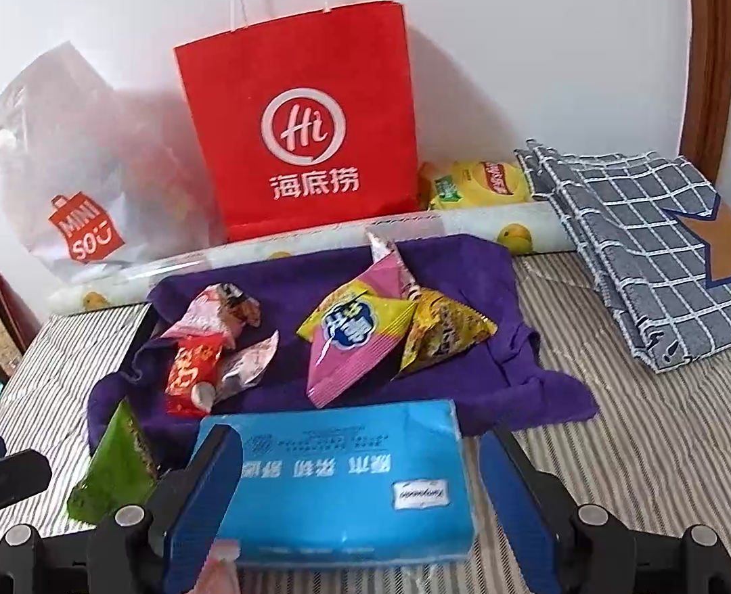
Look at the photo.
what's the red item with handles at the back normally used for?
It's a paper carrier bag, used for carrying purchases or takeaway food.
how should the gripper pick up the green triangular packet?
Gently, without crushing the contents
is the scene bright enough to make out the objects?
Yes, it's well lit
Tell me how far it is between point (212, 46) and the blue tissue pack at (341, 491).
39.7 cm.
